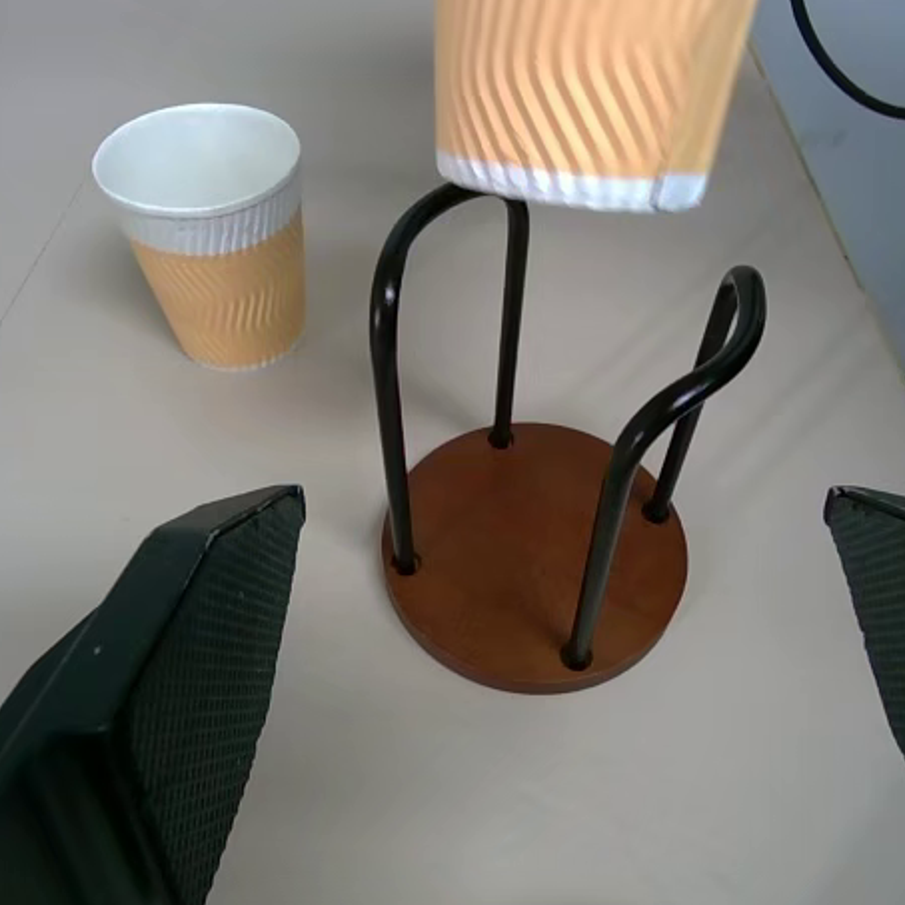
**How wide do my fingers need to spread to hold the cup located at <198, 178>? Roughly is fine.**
6 cm.

